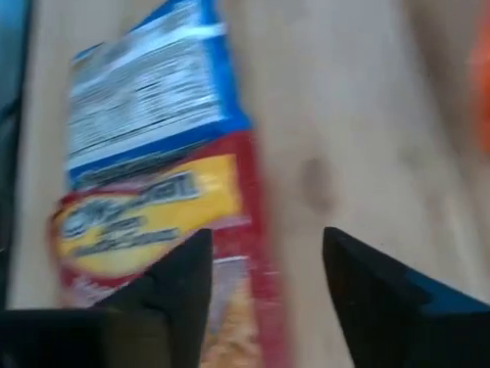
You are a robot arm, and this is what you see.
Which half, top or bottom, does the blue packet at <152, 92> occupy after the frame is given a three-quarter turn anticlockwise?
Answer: top
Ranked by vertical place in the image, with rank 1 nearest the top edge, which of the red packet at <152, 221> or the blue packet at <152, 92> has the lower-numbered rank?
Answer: the blue packet
